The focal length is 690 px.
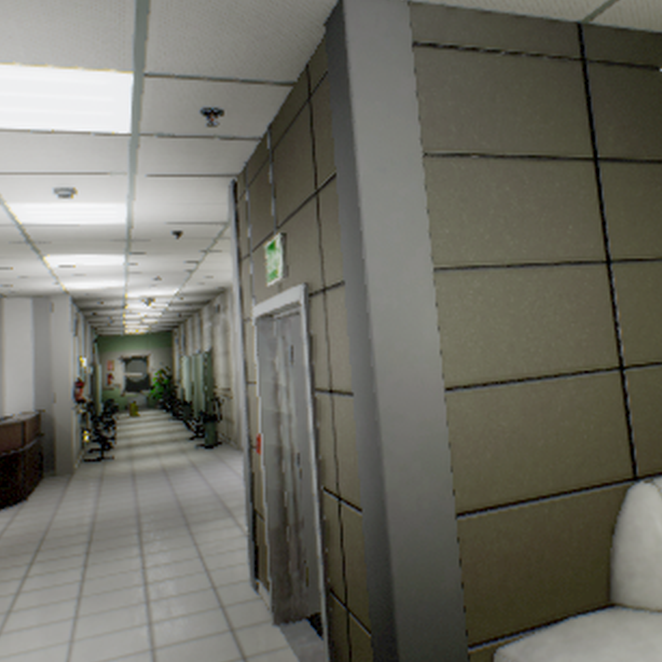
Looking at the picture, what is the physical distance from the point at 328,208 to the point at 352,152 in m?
0.52

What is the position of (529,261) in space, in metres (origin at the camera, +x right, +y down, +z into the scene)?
(0.90, -0.32, 2.99)

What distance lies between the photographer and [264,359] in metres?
5.07

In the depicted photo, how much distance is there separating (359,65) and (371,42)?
128 mm

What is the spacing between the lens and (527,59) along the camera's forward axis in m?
3.04

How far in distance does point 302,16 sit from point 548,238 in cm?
149

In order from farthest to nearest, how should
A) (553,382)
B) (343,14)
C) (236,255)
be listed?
(236,255), (553,382), (343,14)

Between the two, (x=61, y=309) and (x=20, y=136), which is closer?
(x=20, y=136)

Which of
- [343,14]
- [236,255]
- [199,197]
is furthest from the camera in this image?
[199,197]

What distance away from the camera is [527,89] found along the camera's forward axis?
3.03 metres

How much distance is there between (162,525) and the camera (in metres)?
8.55

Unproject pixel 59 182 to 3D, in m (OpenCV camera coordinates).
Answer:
(-2.07, -1.19, 5.59)

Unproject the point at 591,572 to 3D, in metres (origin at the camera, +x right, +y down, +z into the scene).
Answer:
(1.14, 1.03, 2.99)

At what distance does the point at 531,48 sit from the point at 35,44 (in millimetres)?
2266

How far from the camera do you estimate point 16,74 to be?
3.51 metres

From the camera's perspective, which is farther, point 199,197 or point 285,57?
point 199,197

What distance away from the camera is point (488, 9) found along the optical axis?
2.95 metres

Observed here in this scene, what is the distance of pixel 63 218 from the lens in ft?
22.8

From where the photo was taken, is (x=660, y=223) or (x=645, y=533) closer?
(x=645, y=533)

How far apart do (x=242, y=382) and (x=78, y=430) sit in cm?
1104

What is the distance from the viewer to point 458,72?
9.63ft

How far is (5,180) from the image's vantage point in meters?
5.44

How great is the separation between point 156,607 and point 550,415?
3939 mm
